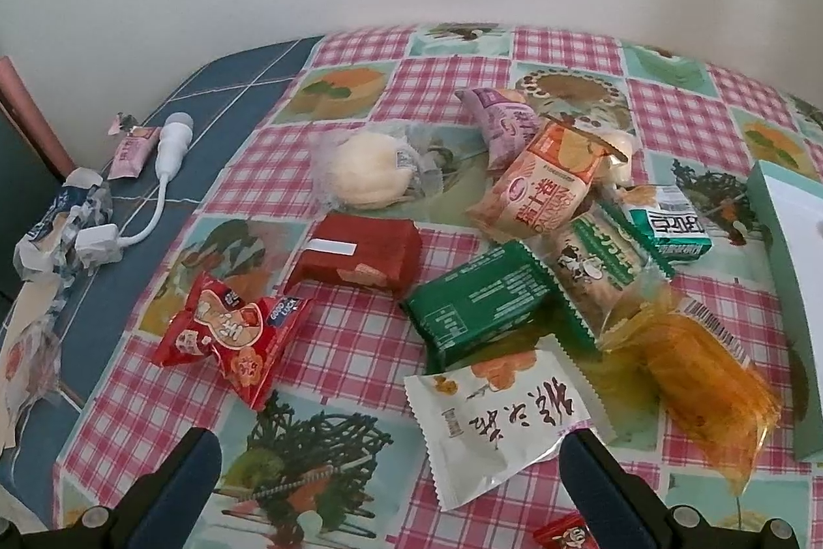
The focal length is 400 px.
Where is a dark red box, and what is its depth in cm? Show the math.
Location: (364, 254)
Opposite edges: (299, 253), (422, 259)
Apparent size = sqrt((422 - 299)^2 + (259 - 253)^2) = 123 px
Actual size ≈ 7.3 cm
Depth = focal length * actual size / apparent size = 400 * 7.3 / 123 = 23.7 cm
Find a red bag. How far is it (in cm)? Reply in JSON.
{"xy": [233, 326], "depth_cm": 20.4}
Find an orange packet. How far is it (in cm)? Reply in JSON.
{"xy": [709, 378], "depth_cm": 13.7}
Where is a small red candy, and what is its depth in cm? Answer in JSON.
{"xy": [576, 548], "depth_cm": 13.5}
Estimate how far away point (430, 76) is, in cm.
35.3
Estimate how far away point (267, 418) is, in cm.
21.1
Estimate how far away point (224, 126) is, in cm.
39.9
